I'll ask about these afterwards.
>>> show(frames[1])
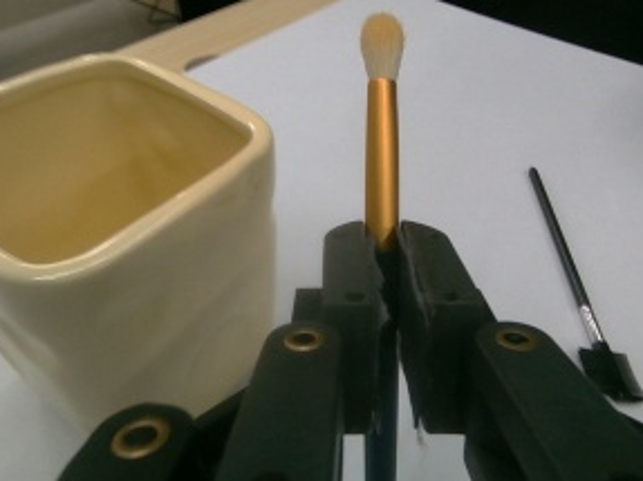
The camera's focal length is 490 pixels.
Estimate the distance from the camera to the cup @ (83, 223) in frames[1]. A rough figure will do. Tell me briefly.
Close to 188 millimetres.
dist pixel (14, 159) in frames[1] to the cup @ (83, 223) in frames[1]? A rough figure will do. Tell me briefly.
approx 38 millimetres
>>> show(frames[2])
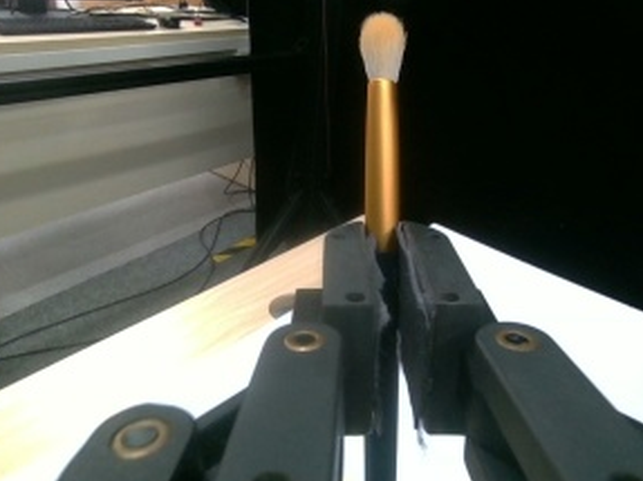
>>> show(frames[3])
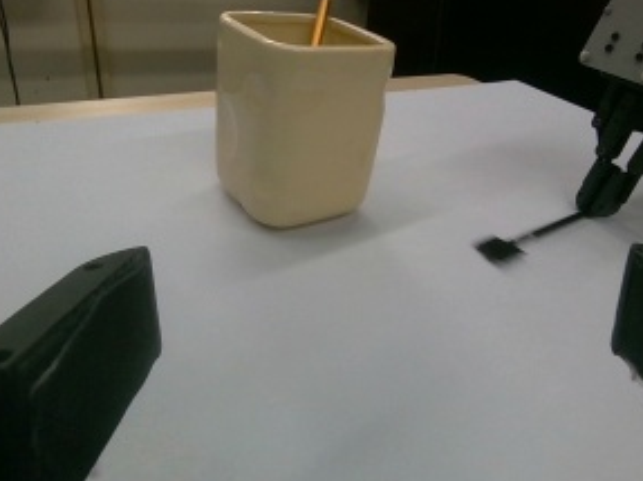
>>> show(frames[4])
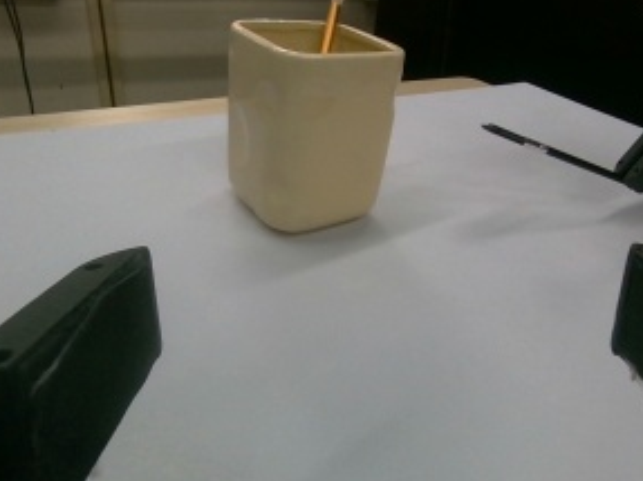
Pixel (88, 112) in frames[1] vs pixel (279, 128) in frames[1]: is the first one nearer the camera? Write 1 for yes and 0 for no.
1
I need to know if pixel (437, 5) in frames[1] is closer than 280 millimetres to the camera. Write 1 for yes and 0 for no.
0
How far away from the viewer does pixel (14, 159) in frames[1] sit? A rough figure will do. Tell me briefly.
156 millimetres or so.
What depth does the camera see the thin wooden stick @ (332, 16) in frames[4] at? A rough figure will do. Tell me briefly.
Roughly 303 millimetres.
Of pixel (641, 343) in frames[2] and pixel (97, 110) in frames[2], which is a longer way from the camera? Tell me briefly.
Pixel (97, 110) in frames[2], it's more distant.
